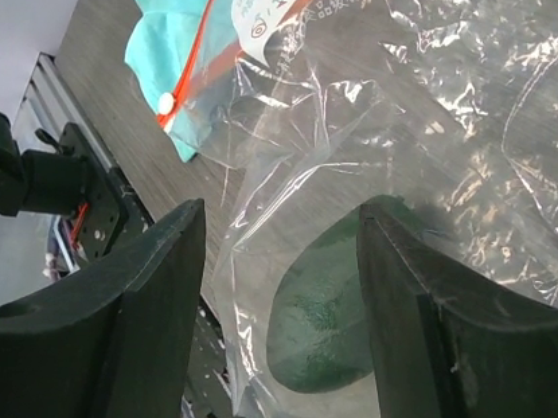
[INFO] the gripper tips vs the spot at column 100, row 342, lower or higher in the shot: higher
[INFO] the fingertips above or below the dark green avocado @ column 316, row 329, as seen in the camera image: above
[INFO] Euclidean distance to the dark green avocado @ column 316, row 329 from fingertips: 100 millimetres
